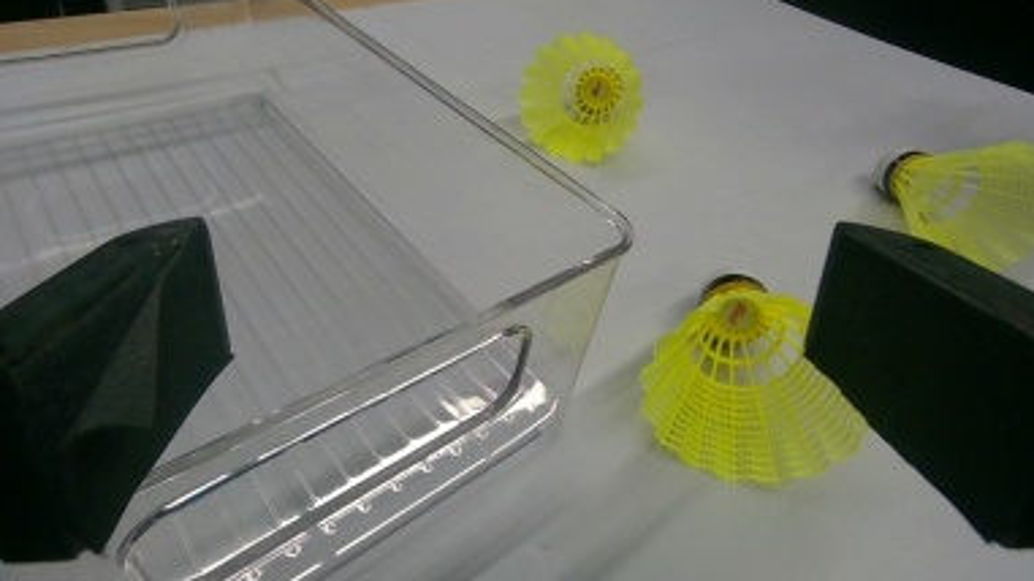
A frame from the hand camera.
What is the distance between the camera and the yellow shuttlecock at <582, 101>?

31.1 centimetres

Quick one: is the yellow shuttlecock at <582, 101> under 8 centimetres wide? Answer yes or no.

yes

